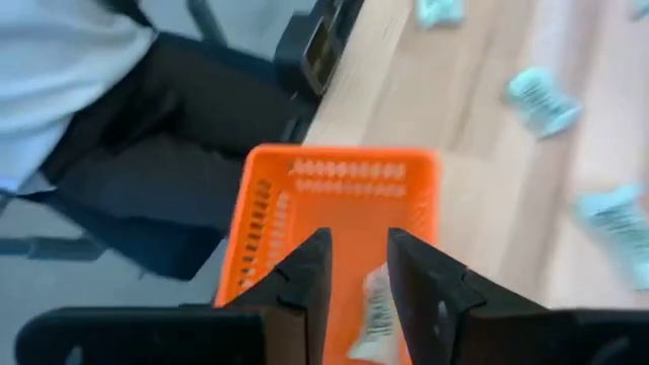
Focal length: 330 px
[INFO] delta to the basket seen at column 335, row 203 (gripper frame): left: 5 mm; down: 38 mm; forward: 119 mm
